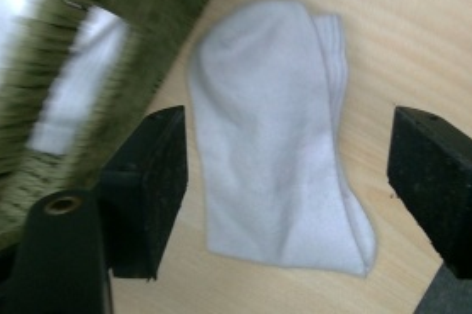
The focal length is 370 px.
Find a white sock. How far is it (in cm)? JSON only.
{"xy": [269, 75], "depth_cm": 19.9}
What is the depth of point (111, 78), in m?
0.132
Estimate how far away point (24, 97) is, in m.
0.088
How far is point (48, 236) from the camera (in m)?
0.059
